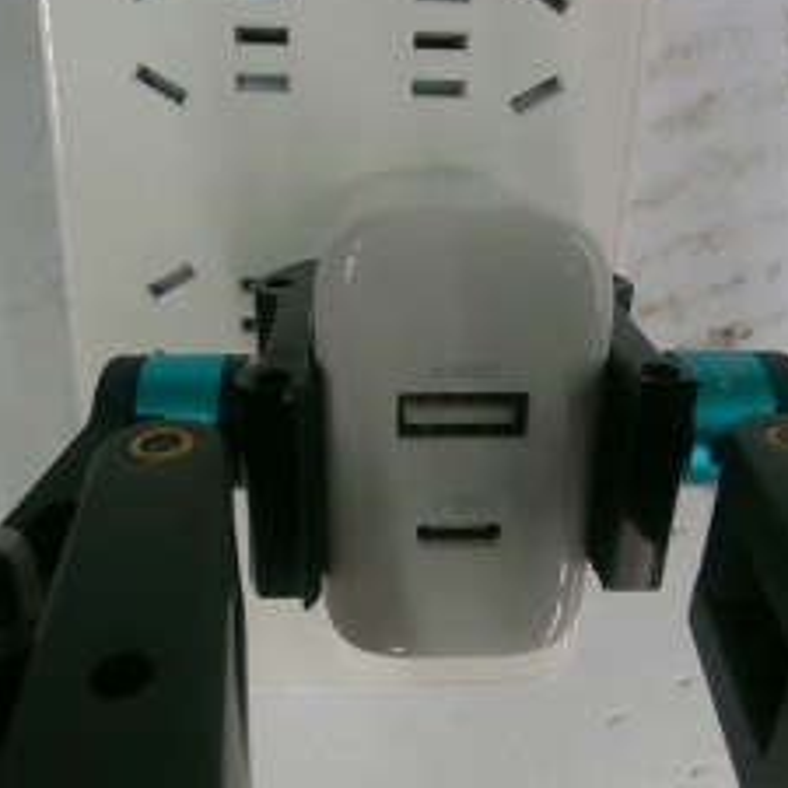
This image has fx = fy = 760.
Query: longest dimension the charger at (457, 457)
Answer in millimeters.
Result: Maybe 44 millimeters.
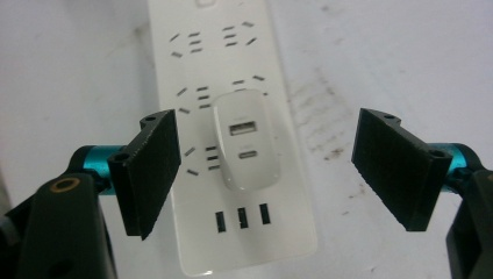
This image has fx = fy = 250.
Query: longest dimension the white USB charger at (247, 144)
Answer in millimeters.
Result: Maybe 67 millimeters.
